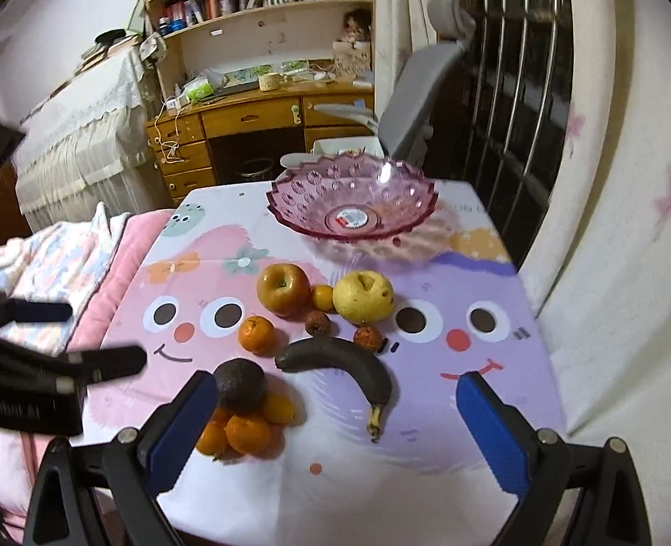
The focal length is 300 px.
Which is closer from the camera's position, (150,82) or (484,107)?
(484,107)

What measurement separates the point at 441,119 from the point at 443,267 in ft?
2.29

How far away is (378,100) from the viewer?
1.00m

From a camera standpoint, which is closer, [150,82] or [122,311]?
[122,311]

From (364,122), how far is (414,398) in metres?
1.05

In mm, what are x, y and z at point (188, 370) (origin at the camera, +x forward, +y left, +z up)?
(321, 186, -121)

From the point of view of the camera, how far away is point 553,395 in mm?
263

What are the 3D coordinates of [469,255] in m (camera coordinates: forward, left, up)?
(0.434, -0.215, 0.030)

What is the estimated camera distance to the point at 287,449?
0.26 m

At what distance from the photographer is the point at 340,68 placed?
1299 mm

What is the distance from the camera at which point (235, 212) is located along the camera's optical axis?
552 millimetres

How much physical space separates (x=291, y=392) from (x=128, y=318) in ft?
0.99

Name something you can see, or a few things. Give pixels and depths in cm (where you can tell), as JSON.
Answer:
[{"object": "yellow pear", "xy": [363, 297], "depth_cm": 31.9}, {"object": "apple", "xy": [284, 290], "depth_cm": 34.3}, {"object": "lone mandarin", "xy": [256, 335], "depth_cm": 31.7}, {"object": "dark avocado", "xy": [241, 385], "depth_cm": 24.9}, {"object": "pink glass bowl", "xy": [353, 203]}, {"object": "dark banana", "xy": [341, 366], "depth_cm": 30.9}]

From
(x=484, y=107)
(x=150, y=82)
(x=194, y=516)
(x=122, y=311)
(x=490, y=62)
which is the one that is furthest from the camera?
(x=150, y=82)

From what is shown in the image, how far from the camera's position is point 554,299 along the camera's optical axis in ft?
1.04

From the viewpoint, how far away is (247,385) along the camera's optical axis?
0.823 feet

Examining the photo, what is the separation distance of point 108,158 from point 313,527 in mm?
1735

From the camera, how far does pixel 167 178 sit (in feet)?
4.47
